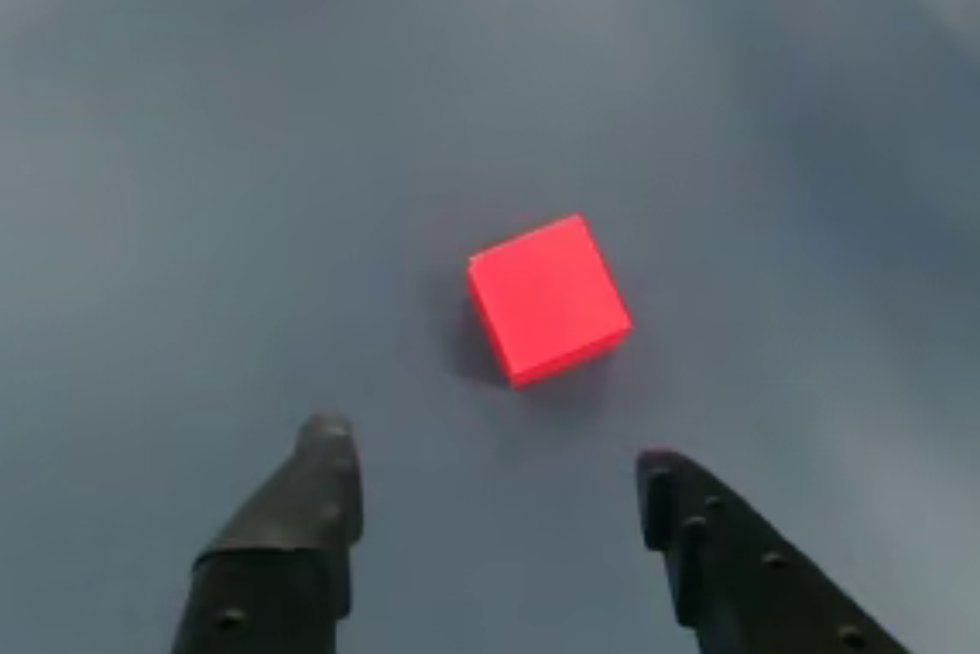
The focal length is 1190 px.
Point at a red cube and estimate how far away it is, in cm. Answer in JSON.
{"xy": [543, 299], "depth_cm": 20.1}
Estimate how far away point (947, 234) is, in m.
0.22
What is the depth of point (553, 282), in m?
0.20
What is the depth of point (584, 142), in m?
0.23
